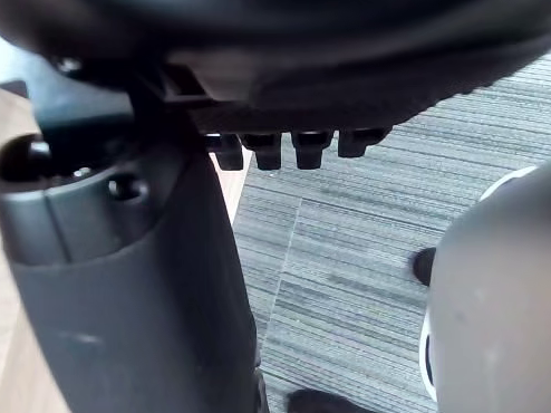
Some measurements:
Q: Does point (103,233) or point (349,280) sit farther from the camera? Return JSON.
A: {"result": "point (349,280)"}
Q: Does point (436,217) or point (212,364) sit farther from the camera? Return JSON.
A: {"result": "point (436,217)"}
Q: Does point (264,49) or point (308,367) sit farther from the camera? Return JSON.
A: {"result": "point (308,367)"}
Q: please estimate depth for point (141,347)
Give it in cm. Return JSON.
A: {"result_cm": 6}
